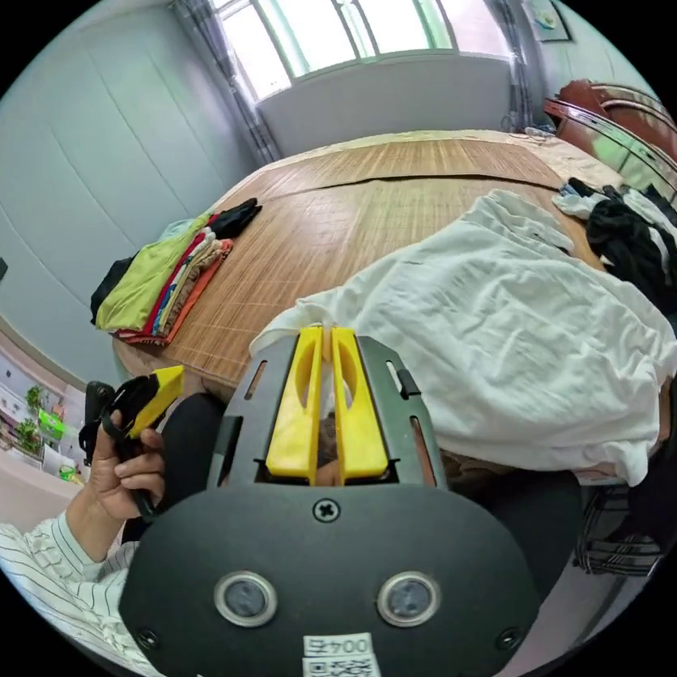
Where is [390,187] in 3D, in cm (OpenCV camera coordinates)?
(18.4, -52.2, 67.1)

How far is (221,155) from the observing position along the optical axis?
1816 mm

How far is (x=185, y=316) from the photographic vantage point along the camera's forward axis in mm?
598

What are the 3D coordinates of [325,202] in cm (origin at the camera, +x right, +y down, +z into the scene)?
(-4.6, -49.3, 73.0)

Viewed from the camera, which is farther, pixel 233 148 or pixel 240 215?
pixel 233 148

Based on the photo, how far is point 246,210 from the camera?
844 millimetres

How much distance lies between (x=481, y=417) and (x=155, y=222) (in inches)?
94.82

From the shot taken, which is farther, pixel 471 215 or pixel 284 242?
pixel 284 242

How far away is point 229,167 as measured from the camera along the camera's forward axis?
1.969m

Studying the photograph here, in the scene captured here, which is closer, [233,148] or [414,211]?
[414,211]

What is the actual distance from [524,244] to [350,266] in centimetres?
40.9

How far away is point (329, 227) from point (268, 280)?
0.242m

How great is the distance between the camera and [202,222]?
2.112ft

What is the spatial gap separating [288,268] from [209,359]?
0.976 ft

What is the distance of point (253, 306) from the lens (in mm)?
516

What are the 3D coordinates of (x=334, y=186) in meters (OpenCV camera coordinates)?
(-0.015, -0.619, 0.803)

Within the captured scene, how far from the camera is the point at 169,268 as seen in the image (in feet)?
1.824

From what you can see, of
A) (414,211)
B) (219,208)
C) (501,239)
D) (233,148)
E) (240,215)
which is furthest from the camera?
(233,148)

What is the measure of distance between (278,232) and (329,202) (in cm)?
21.7

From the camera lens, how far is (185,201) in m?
1.639

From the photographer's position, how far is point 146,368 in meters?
0.597

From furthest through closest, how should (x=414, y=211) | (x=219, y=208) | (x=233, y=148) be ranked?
(x=233, y=148)
(x=219, y=208)
(x=414, y=211)

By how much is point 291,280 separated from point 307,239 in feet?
0.567
